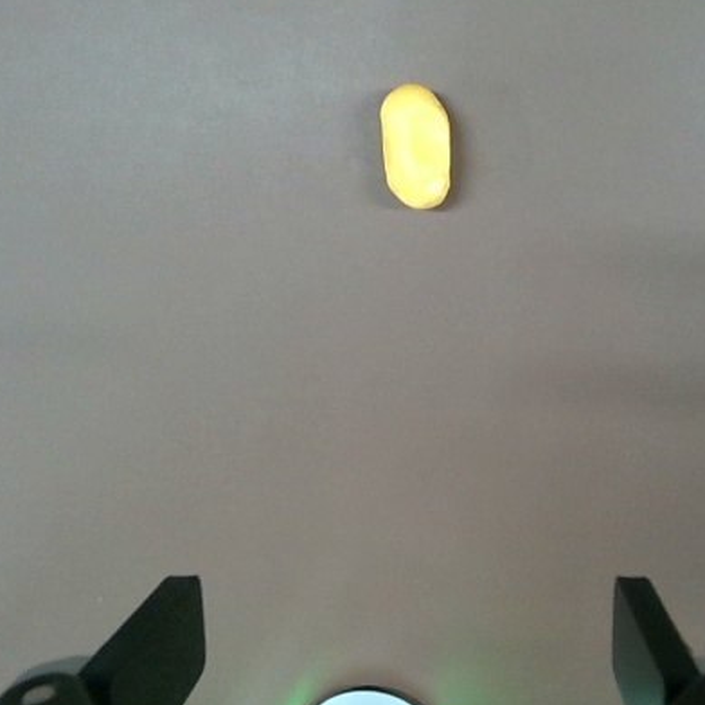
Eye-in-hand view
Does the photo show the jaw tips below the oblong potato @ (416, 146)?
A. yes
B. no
A
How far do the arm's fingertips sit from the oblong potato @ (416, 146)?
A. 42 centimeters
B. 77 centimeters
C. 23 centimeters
A
